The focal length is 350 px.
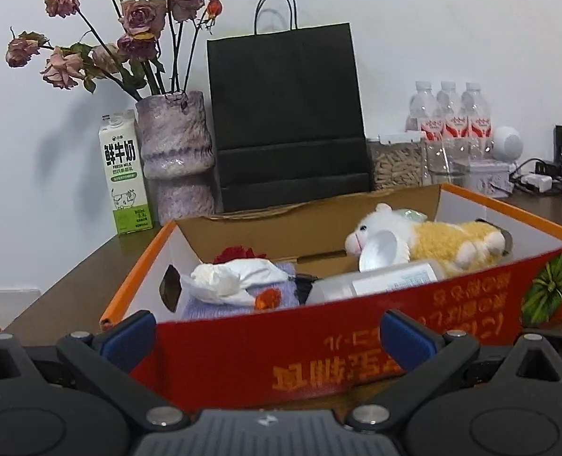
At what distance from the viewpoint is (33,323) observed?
0.313m

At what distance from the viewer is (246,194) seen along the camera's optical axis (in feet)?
1.991

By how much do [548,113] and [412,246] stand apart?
774 mm

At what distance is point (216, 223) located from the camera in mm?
391

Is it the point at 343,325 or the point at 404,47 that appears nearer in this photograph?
the point at 343,325

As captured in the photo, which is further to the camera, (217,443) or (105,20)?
(105,20)

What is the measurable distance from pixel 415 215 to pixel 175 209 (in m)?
0.431

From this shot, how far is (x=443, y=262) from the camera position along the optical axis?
9.29 inches

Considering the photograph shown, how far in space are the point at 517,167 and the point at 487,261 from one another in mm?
552

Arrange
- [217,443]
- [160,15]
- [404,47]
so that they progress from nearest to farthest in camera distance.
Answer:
[217,443] → [160,15] → [404,47]

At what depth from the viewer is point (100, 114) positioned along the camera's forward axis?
67.3cm

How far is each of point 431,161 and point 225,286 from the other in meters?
0.497

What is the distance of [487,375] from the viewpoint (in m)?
0.082

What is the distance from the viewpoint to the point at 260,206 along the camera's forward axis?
0.611 metres

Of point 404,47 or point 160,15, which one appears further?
point 404,47

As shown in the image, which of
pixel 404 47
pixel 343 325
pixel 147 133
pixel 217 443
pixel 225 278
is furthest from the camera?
pixel 404 47

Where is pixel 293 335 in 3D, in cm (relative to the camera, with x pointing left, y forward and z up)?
(-0.7, 17.6, -5.5)

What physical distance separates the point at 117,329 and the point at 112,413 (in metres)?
0.064

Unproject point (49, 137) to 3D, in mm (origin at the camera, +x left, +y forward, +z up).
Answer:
(543, 683, 214)

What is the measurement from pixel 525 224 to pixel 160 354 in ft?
0.994

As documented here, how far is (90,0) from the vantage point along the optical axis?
0.591 m

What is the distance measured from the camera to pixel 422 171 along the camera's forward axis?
1.986 feet

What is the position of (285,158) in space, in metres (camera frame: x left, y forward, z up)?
(-0.007, 0.593, 0.118)
